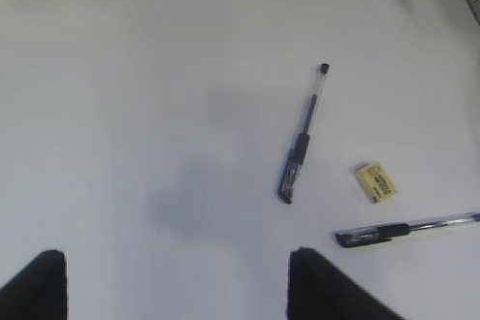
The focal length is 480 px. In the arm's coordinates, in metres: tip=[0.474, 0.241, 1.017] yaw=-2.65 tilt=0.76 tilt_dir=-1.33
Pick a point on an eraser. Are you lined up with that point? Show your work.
Eraser: at (375, 182)
Spot straight below the gripper: (97, 317)
Gap right in the image ≈ 0.235 m
Gap up in the image ≈ 0.116 m
Image right, in the arm's axes = (cos(yaw), sin(yaw)) = (cos(-2.65), sin(-2.65)) = (-0.882, -0.472)
Image up, in the arm's axes = (-sin(yaw), cos(yaw)) = (0.472, -0.882)
Move = gap right · image right + gap up · image up = 0.235 · (-0.882, -0.472) + 0.116 · (0.472, -0.882) = (-0.153, -0.213) m
Target = tip + move = (0.474, 0.241) + (-0.153, -0.213) = (0.321, 0.028) m
Length of the move = √((-0.153)² + (-0.213)²) = 0.262 m
Lined up (within 0.02 m)? 0.262 ≥ 0.02, so no
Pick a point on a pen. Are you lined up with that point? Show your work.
Pen: at (296, 159)
Spot straight below the gripper: (97, 317)
Gap right in the image ≈ 0.163 m
Gap up in the image ≈ 0.133 m
Image right, in the arm's axes = (cos(yaw), sin(yaw)) = (cos(-2.65), sin(-2.65)) = (-0.882, -0.472)
Image up, in the arm's axes = (-sin(yaw), cos(yaw)) = (0.472, -0.882)
Move = gap right · image right + gap up · image up = 0.163 · (-0.882, -0.472) + 0.133 · (0.472, -0.882) = (-0.081, -0.194) m
Target = tip + move = (0.474, 0.241) + (-0.081, -0.194) = (0.393, 0.047) m
Length of the move = √((-0.081)² + (-0.194)²) = 0.210 m
Lined up (within 0.02 m)? 0.210 ≥ 0.02, so no
